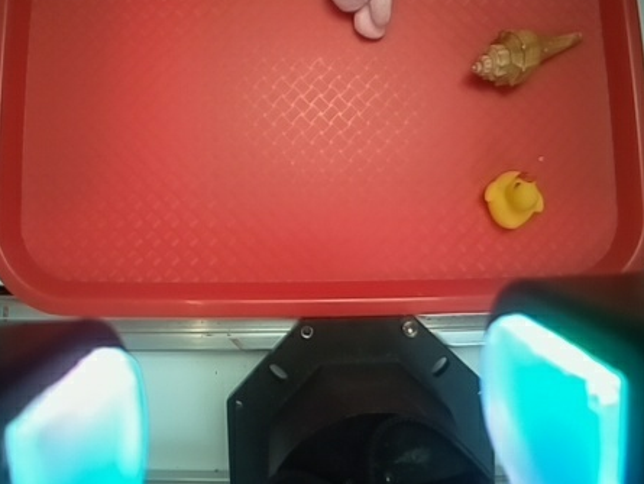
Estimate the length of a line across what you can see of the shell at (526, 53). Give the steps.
Real size ~ 2.8 cm
Opposite edges: (511, 31), (536, 68)
Size in the image = sqrt((536 - 511)**2 + (68 - 31)**2) = 45 px
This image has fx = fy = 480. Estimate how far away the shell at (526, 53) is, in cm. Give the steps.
Depth = focal length * real size / size in the image = 480 * 2.8 / 45 = 29.9 cm
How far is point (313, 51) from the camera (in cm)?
30.7
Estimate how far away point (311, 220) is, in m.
0.298
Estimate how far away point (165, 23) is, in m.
0.307
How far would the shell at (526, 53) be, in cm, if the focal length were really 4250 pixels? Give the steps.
Depth = focal length * real size / size in the image = 4250 * 2.8 / 45 = 264.4 cm
